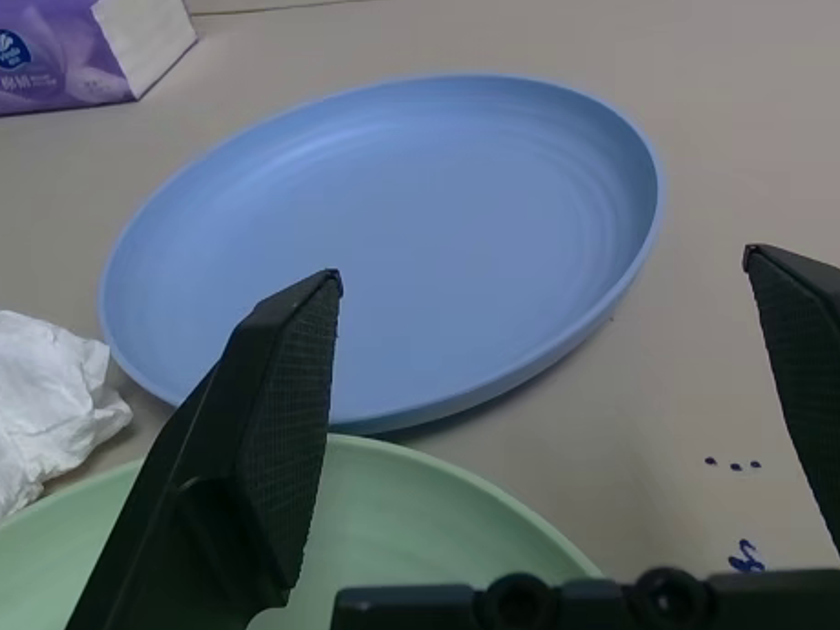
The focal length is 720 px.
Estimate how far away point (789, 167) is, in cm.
27.1
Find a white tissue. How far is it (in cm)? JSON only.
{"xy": [37, 408], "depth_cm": 18.6}
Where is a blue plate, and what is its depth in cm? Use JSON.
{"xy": [484, 207], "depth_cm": 27.1}
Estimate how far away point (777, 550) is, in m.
0.159
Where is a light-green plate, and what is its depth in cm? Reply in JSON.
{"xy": [402, 517], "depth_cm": 17.0}
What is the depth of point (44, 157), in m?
0.382
